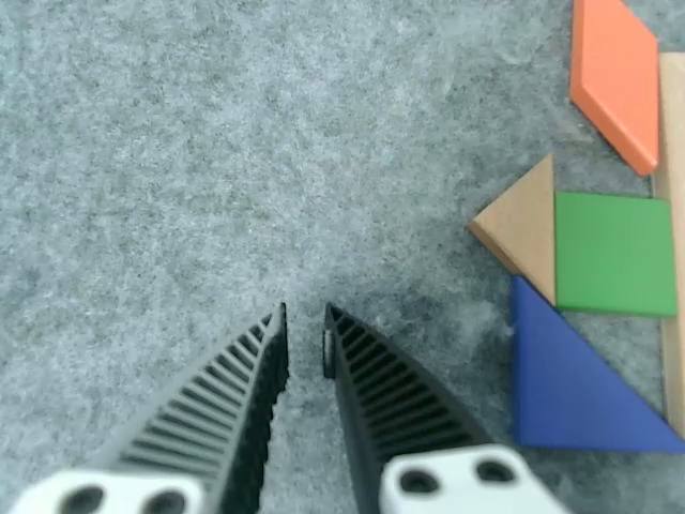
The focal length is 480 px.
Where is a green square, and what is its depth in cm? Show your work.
Pixel: (614, 240)
Edges: (556, 254), (672, 254)
Apparent size = 672 - 556 = 116 px
Real size ≈ 3.4 cm
Distance from the camera = focal length × real size / apparent size = 480 × 3.4 / 116 = 14.1 cm
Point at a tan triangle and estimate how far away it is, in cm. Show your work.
Pixel: (515, 227)
Edges: (471, 230), (553, 229)
Apparent size = √((553 - 471)² + (230 - 229)²) = 82 px
Real size ≈ 2.4 cm
Distance from the camera = focal length × real size / apparent size = 480 × 2.4 / 82 = 14.0 cm
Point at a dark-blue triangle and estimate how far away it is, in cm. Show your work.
Pixel: (574, 404)
Edges: (519, 443), (602, 361)
Apparent size = √((602 - 519)² + (443 - 361)²) = 117 px
Real size ≈ 3.3 cm
Distance from the camera = focal length × real size / apparent size = 480 × 3.3 / 117 = 13.5 cm
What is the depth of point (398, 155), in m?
0.162
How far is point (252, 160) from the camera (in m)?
0.163
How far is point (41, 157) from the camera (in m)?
0.166
